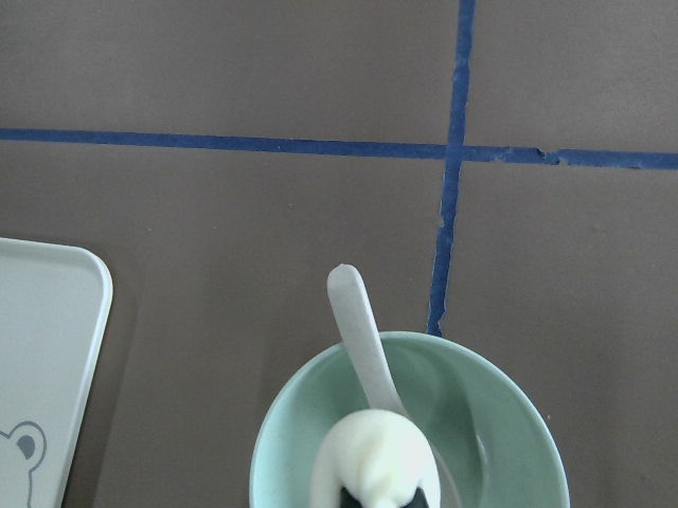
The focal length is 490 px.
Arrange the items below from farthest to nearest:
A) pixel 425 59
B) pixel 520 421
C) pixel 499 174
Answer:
pixel 425 59, pixel 499 174, pixel 520 421

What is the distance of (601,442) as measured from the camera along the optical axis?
0.247 m

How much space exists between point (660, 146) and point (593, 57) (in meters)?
0.066

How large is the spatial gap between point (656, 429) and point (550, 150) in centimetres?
15.7

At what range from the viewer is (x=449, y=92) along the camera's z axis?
0.307 m

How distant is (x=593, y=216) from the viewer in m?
0.271

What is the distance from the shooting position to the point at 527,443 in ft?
0.702

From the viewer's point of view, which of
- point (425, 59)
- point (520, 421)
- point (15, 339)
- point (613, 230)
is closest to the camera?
point (520, 421)

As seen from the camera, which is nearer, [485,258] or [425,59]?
[485,258]

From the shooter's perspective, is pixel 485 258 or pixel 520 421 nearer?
pixel 520 421

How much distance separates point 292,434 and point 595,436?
0.154 m

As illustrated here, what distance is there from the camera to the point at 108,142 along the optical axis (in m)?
0.365

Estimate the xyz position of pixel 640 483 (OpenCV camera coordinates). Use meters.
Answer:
(0.148, 0.114, 0.240)

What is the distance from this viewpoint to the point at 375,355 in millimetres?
227

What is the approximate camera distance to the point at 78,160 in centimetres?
36.7

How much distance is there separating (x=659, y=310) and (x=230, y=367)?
0.242 meters

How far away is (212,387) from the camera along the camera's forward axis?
30.2 cm

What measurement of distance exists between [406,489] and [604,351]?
0.154m

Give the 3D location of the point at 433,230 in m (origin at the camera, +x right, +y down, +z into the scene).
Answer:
(0.055, -0.013, 0.291)

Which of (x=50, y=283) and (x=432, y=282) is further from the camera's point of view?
(x=50, y=283)

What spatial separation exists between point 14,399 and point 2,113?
0.229 metres

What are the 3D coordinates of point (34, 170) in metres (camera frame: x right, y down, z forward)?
(-0.235, -0.063, 0.375)

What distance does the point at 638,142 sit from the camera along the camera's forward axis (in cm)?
27.4
